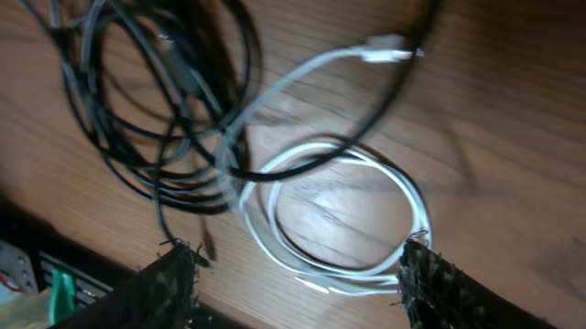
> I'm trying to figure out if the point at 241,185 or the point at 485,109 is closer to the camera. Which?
point at 485,109
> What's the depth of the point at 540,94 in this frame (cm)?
12.9
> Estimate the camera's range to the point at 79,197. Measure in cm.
27.1
